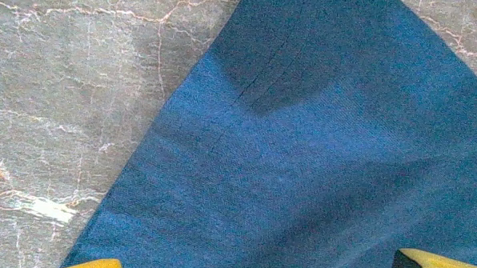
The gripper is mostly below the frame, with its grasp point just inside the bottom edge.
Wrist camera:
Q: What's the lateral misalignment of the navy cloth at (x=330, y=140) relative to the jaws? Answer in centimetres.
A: 3.2 cm to the right.
